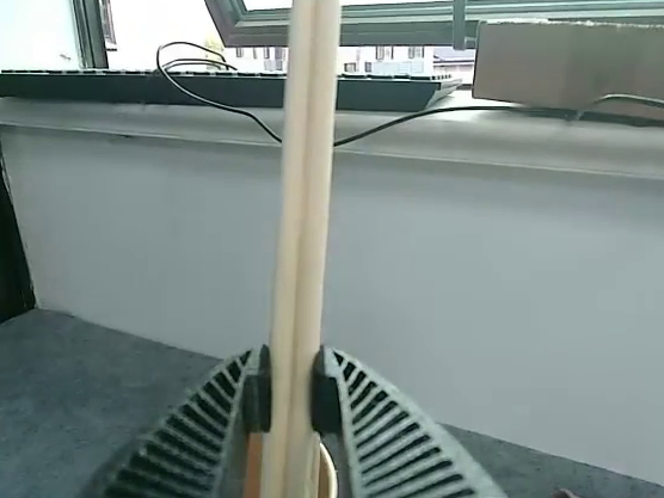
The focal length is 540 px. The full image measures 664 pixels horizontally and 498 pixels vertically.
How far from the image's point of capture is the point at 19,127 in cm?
65.2

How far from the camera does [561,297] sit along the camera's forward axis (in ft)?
1.354

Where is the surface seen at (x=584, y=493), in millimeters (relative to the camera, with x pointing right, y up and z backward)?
(190, -184, -405)

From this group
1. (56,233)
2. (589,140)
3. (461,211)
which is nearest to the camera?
(589,140)

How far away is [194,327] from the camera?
0.623m

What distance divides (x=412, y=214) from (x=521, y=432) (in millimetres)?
209

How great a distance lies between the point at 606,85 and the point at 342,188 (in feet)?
0.706

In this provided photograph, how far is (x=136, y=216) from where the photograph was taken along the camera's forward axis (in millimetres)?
608

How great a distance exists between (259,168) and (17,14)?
42.0cm

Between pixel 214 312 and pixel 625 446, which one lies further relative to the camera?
pixel 214 312

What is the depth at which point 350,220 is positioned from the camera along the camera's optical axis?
1.571 feet

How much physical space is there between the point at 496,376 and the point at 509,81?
241 mm

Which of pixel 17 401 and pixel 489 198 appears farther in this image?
pixel 17 401

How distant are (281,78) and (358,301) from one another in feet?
0.689

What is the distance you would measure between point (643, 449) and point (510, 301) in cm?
15.0

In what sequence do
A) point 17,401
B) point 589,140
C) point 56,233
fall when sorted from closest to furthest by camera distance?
point 589,140 → point 17,401 → point 56,233

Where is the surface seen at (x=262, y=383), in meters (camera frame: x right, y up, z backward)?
(-0.015, -0.028, -0.113)

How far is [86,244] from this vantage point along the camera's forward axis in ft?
2.187

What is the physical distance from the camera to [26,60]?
2.259 ft

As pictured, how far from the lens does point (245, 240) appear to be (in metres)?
0.546

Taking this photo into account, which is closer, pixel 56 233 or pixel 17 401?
pixel 17 401

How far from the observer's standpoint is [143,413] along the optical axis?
1.686 feet

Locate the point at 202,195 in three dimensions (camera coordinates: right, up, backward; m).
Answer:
(-0.133, 0.055, -0.552)
